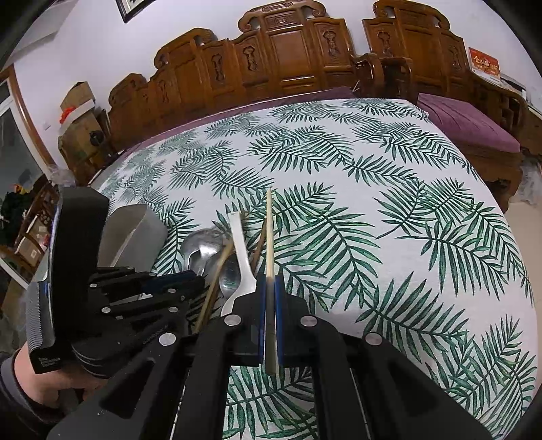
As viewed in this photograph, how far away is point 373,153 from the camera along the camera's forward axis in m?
0.286

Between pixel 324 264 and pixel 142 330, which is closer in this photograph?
pixel 142 330

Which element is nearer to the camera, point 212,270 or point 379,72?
point 212,270

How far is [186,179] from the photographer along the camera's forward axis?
382 mm

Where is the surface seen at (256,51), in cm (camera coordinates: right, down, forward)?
(-8.0, -104.5, 90.1)

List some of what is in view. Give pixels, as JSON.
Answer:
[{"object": "pale chopstick", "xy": [269, 234]}]

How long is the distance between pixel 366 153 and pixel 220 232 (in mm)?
250

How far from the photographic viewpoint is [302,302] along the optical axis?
0.311 ft

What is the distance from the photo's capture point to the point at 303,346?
0.227 ft

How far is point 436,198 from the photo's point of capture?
198mm

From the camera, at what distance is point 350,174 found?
0.266 metres

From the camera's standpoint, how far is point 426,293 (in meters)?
0.139

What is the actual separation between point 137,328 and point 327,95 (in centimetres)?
113.3

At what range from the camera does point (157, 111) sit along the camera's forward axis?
126.1 centimetres

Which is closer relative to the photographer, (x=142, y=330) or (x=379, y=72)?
(x=142, y=330)

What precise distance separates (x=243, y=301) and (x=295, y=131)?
1.281 ft

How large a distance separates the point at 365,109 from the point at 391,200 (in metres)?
0.337

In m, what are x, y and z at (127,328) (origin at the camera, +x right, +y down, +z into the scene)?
(-0.089, 0.063, 0.097)
